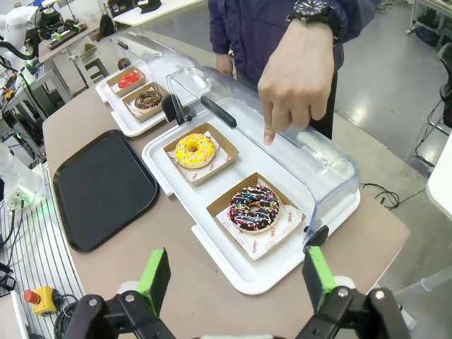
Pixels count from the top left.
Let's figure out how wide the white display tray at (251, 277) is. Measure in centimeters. 22 centimeters.
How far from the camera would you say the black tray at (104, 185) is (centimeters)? 63 centimeters.
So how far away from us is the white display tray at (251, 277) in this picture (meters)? 0.40 meters.
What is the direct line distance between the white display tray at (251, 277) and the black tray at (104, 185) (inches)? 18 inches.
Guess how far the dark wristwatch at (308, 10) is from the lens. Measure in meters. 0.25 meters.
